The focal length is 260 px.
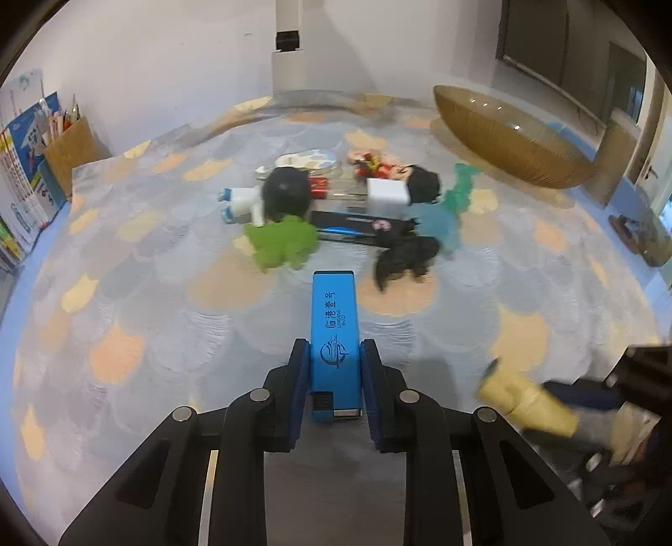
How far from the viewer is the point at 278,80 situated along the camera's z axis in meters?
0.261

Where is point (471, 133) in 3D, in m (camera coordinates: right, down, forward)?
(0.157, -0.167, 0.228)

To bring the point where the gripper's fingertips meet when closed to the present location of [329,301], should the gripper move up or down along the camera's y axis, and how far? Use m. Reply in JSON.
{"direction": "up", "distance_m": 0.024}

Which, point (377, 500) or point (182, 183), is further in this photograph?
point (182, 183)

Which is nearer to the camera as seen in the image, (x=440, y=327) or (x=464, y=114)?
(x=440, y=327)

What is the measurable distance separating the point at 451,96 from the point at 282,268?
0.373 meters

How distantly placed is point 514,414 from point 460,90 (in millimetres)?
446

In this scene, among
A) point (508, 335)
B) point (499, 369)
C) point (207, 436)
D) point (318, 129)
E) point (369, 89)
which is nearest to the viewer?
point (207, 436)

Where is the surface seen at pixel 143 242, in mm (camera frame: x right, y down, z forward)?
(-161, -32, 176)

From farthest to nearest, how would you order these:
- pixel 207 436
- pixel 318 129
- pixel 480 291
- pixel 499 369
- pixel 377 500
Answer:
1. pixel 318 129
2. pixel 480 291
3. pixel 499 369
4. pixel 377 500
5. pixel 207 436

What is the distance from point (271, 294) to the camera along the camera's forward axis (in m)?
0.149

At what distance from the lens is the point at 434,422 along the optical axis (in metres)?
0.063

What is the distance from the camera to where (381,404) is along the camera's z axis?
0.245 feet

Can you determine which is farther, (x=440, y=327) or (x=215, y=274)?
(x=215, y=274)

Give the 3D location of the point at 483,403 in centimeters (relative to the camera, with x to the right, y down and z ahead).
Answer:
(7.9, 6.5, 10.9)

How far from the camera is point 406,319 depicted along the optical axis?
0.140 m

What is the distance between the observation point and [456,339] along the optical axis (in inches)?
5.20

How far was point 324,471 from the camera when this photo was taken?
9.3 centimetres

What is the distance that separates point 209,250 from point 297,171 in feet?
0.279

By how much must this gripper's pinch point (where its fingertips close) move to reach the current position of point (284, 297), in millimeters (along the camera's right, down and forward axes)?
(-28, -25, 17)

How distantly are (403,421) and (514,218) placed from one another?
230mm

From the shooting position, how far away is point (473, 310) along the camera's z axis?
0.143m

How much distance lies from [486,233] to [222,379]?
0.710ft

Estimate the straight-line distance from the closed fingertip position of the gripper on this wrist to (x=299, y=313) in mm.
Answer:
27

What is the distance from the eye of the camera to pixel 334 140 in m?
0.258

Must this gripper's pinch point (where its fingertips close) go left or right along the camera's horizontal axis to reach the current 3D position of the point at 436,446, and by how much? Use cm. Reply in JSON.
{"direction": "right", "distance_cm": 2.7}

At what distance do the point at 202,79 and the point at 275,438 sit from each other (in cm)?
45.7
